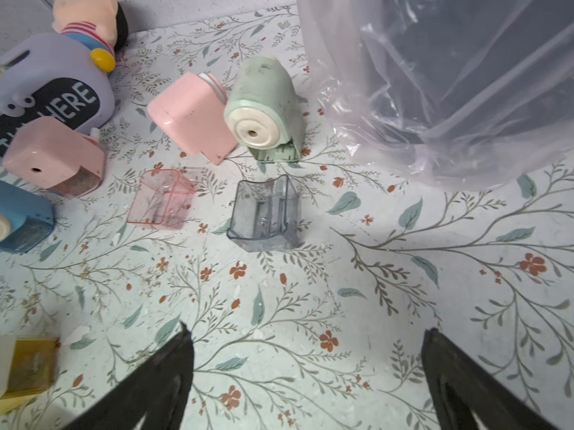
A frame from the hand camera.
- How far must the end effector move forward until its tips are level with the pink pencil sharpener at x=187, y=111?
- ~0.195 metres.
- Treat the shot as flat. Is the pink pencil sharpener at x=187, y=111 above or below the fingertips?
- Above.
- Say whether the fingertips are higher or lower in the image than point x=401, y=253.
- Lower.
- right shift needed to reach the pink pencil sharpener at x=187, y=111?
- No.
